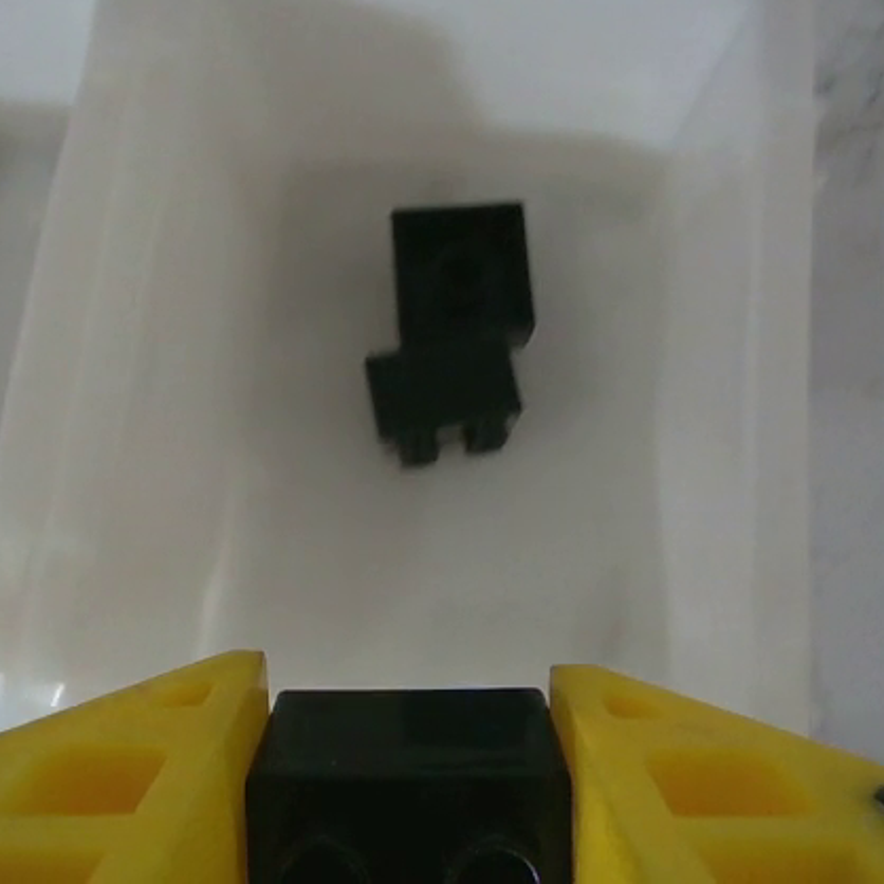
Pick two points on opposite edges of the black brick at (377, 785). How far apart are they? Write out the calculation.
True span ≈ 2.9 cm
Opposite edges: (246, 785), (569, 785)
Span in pixels = 569 - 246 = 323 px
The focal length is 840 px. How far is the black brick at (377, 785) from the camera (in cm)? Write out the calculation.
Distance from the camera = focal length * true span / span in pixels = 840 * 2.9 / 323 = 7.5 cm
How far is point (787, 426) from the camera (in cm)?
13.3
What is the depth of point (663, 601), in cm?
19.7
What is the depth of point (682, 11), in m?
0.15
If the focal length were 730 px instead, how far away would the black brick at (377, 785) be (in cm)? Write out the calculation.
Distance from the camera = focal length * true span / span in pixels = 730 * 2.9 / 323 = 6.6 cm
